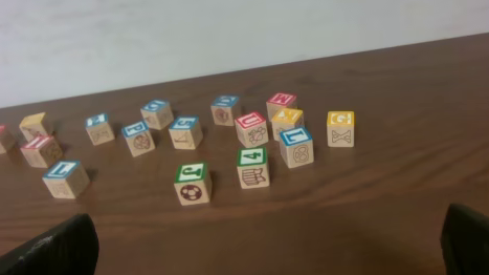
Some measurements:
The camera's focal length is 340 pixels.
If you stood in front of the camera looking at it, would the yellow-faced cube at pixel (341, 120) be on your right?
no
Which direction, left or right as seen in the image, should the yellow-faced cube at pixel (341, 120) be nudged to get it closer to the block at pixel (193, 177)?
left
